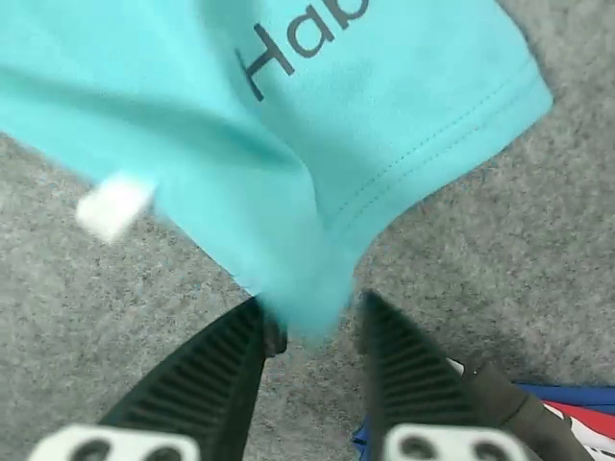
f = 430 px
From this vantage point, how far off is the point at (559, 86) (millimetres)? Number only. 160
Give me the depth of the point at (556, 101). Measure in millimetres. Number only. 162
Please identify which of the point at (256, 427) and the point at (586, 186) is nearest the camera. point at (586, 186)
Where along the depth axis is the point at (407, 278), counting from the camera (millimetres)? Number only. 190
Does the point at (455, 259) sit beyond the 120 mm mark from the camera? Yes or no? Yes
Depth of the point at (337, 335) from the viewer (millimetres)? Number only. 203
